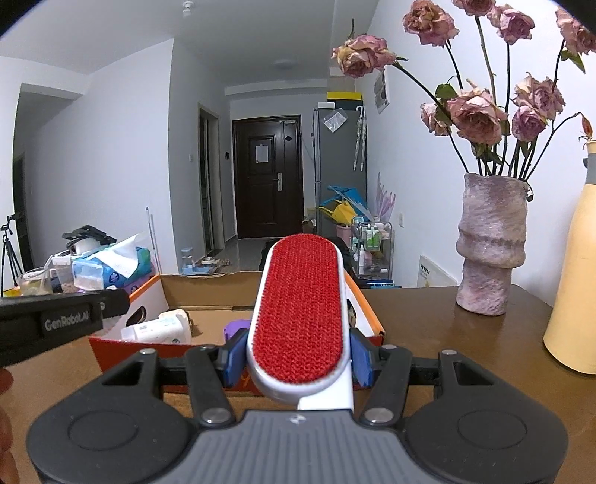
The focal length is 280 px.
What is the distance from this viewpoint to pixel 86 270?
377mm

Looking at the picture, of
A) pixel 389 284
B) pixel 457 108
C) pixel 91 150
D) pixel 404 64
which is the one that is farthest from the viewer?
pixel 91 150

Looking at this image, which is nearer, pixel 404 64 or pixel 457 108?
pixel 457 108

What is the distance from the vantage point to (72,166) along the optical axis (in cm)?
231.0

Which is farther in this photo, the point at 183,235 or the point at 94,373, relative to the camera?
the point at 183,235

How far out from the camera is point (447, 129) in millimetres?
406

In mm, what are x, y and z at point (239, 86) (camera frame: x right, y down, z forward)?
(-987, -3016, 3818)

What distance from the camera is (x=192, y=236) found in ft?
10.166

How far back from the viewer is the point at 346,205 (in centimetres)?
255.5

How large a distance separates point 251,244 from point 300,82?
280.2 cm

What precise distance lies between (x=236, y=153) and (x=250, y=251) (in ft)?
6.022

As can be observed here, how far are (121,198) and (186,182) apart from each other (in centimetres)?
78.0

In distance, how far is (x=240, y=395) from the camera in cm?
27.1

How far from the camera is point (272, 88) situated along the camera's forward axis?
3836mm

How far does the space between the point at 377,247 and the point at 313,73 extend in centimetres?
333.0

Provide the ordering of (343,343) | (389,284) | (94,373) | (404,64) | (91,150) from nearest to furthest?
(343,343) < (94,373) < (404,64) < (389,284) < (91,150)

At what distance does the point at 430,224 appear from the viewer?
1.277 m

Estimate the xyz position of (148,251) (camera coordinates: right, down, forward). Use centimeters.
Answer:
(-29.6, -3.3, 48.6)

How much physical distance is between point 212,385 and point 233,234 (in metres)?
4.837

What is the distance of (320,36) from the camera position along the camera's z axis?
2.321 meters

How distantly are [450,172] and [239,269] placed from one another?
255.9 centimetres

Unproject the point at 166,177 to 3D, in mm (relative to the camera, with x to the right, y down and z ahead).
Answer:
(-1311, -898, 2422)

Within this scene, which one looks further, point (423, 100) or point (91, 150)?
point (91, 150)
